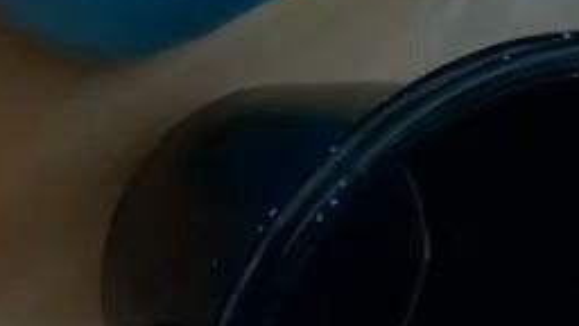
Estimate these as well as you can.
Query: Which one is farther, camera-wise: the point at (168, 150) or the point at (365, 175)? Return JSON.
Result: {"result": "point at (168, 150)"}
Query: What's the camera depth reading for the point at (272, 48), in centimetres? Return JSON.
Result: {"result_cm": 20.3}
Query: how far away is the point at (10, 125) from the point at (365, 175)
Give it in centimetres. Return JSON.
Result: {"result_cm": 11.5}
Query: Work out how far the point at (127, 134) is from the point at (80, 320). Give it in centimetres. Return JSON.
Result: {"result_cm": 5.1}
